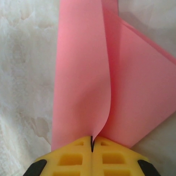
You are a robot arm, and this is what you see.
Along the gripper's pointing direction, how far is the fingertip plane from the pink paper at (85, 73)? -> It's 2.2 cm.
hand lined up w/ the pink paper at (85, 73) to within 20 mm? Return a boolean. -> False
